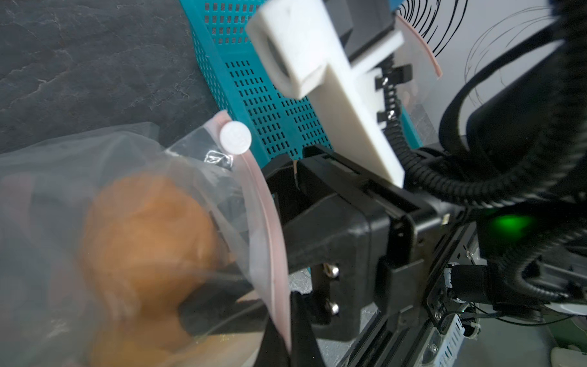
Input: Q: distance between the spot at column 455, row 289 and the spot at column 134, row 91? Give it in millimetres. Answer in a sentence.
Output: The estimated distance from the spot at column 134, row 91 to the spot at column 455, row 289 is 598 mm.
Input: What depth would a depth sensor at the camera report for the spot at column 425, row 274? Give it in millimetres. Answer in a sentence.
Output: The spot at column 425, row 274 sits 89 mm from the camera.
Input: Checking: how far is the spot at column 134, row 91 from my camera right now? Give it in millimetres. Answer in a sentence.
Output: The distance between the lens and the spot at column 134, row 91 is 253 mm.
